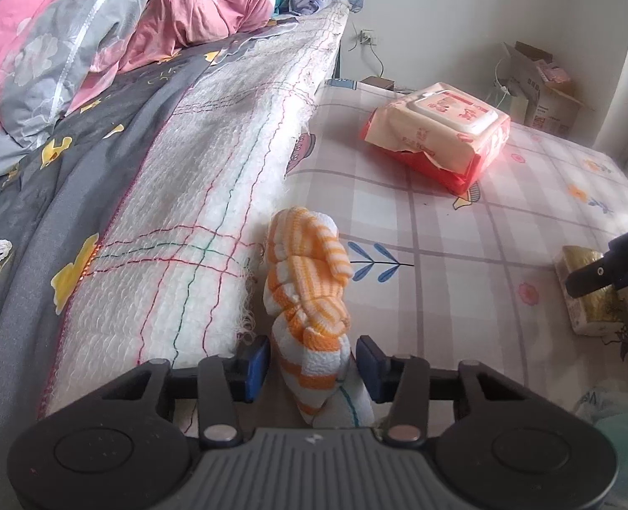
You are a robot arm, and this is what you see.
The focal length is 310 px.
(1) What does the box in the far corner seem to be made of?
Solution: It seems to be made of cardboard.
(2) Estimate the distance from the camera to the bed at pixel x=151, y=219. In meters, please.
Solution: ~0.177 m.
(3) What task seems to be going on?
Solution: Picking up a rolled striped cloth
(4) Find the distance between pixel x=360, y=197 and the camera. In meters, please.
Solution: ~0.263 m.
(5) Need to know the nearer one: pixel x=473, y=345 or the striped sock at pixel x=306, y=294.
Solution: The striped sock at pixel x=306, y=294.
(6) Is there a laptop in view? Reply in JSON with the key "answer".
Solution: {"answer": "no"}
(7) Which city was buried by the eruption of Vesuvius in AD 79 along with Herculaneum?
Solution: Pompeii was buried by that eruption along with Herculaneum.
